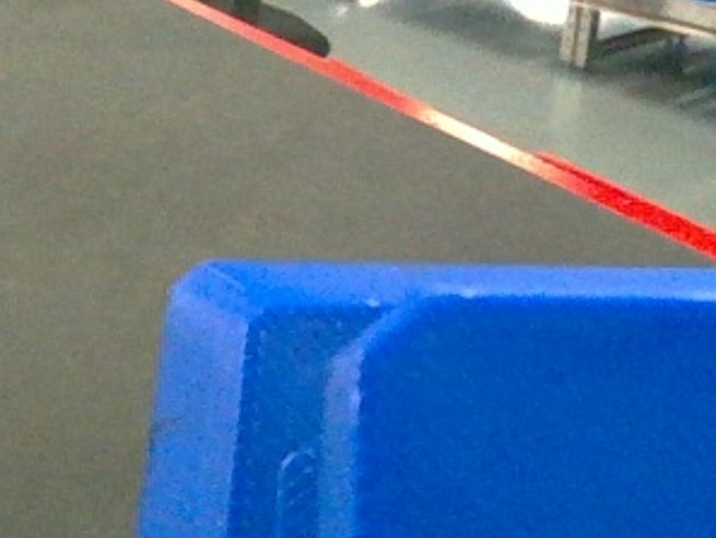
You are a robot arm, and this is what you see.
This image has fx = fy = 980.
Of the surface at (666, 365) and the surface at (160, 148), which lies nearer to the camera?
surface at (666, 365)
Distance of the surface at (160, 148) relative to the surface at (104, 42)? I need it in centimetres. Leave out the unit.
27.6
Which one is farther, camera-wise: the surface at (42, 512) or the surface at (87, 37)?
surface at (87, 37)
